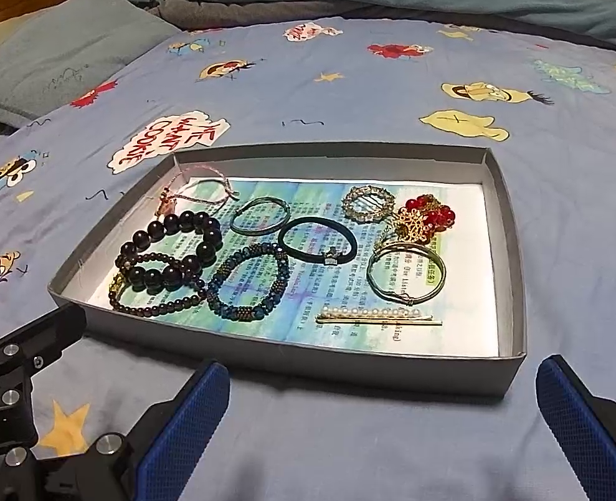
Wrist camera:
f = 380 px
<question>Can you see whether the pearl hair pin at 377,313 or pixel 211,177 is farther from the camera?</question>
<answer>pixel 211,177</answer>
<question>Estimate how far from the lens the shallow grey tray at 509,223 is. Measure in meters. Round it.</question>
<answer>approximately 0.20 m</answer>
<question>In this picture, how far from the camera is pixel 298,323 in meters? Round it.</question>
<answer>approximately 0.21 m</answer>
